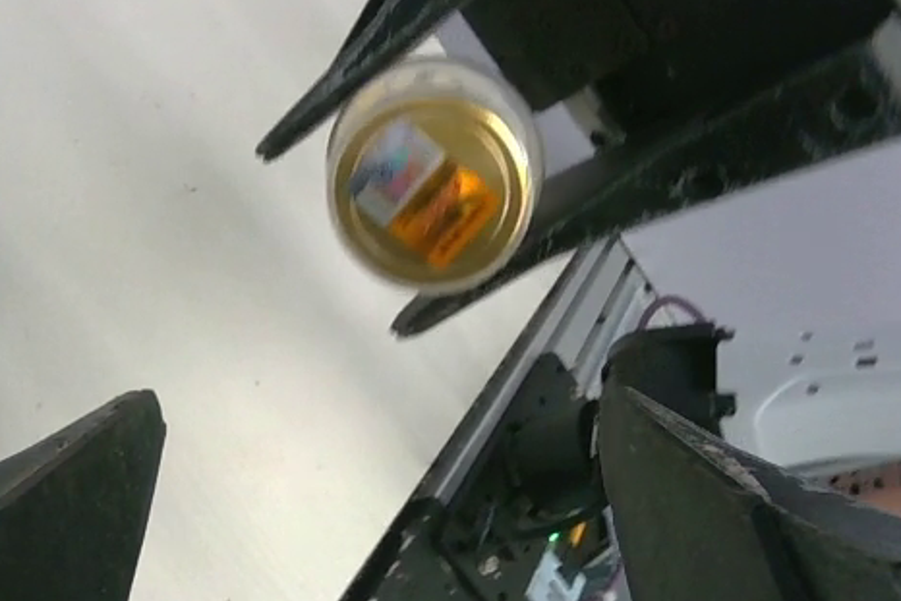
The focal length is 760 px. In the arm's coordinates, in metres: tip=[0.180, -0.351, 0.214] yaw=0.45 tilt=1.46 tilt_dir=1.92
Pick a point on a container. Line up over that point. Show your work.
Container: at (435, 155)
Going straight down, the gripper lands at: (32, 572)
Gap right in the picture ≈ -0.012 m (measured in the arm's xy plane; from this camera angle, the point appears right of the landing spot)
Gap up in the picture ≈ 0.036 m
Picture right, in the arm's axes = (cos(yaw), sin(yaw)) = (cos(0.45), sin(0.45)) = (0.900, 0.435)
Picture up, in the arm's axes = (-sin(yaw), cos(yaw)) = (-0.435, 0.900)
Move = gap right × picture right + gap up × picture up = -0.012 × (0.900, 0.435) + 0.036 × (-0.435, 0.900) = (-0.026, 0.027) m
Goal = tip + move = (0.180, -0.351) + (-0.026, 0.027) = (0.154, -0.324) m
Distance to move = √((-0.026)² + 0.027²) = 0.037 m
Lined up already (within 0.02 m)? 0.037 ≥ 0.02, so no
